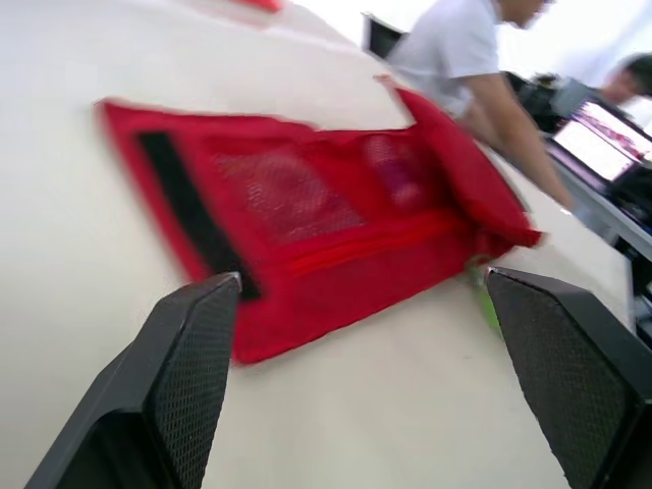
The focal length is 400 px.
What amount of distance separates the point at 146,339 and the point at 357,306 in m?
0.157

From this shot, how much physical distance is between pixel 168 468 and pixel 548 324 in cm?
7.1

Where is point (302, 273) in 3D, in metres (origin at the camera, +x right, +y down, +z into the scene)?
(-0.014, 0.014, 0.206)

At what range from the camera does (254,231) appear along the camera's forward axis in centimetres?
20.9

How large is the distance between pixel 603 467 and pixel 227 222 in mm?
178

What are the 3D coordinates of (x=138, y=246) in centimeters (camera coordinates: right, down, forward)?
(-8.3, 0.0, 17.1)

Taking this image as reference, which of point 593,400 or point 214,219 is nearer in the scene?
point 593,400

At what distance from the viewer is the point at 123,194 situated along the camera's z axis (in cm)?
18.6

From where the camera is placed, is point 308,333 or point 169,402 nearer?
point 169,402

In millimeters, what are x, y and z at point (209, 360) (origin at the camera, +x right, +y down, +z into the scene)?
(-24, 23, 78)

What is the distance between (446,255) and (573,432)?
8.72 inches

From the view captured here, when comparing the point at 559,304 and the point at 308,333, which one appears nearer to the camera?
the point at 559,304

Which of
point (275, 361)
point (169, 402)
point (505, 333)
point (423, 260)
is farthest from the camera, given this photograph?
point (423, 260)

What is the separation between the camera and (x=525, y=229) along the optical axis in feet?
0.908

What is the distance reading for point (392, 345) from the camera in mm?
213

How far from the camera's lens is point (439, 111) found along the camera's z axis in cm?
29.5

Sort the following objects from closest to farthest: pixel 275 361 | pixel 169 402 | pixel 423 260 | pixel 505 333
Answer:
pixel 169 402, pixel 505 333, pixel 275 361, pixel 423 260

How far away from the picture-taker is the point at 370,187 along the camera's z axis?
30.6 centimetres

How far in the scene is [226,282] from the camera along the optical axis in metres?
0.092

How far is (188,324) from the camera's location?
2.73 inches

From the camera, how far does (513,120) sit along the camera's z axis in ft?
3.057

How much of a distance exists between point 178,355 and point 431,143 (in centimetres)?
26.1

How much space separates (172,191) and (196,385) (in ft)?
0.503
